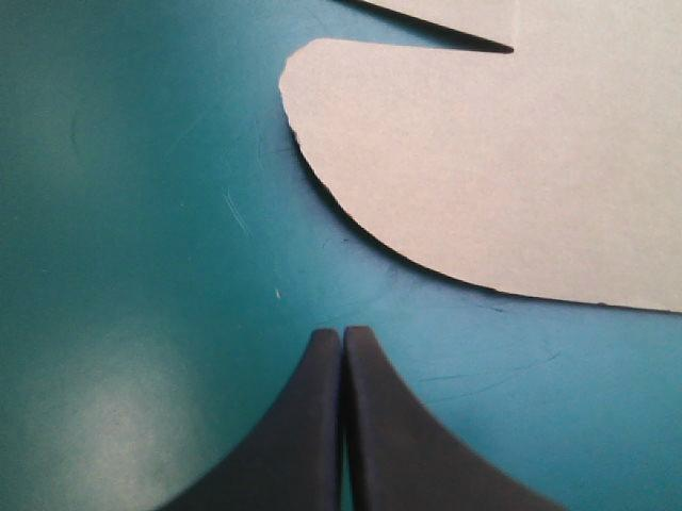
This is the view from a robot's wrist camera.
Looking through the camera, the spot at pixel 669,414 is about 0.187 m away.
The z-distance from the camera to the spot at pixel 214,192 is 0.206 m.
From the spot at pixel 214,192 to the spot at pixel 507,182 it is 0.114 m.
The range from the camera to the spot at pixel 584,313 is 0.195 m.
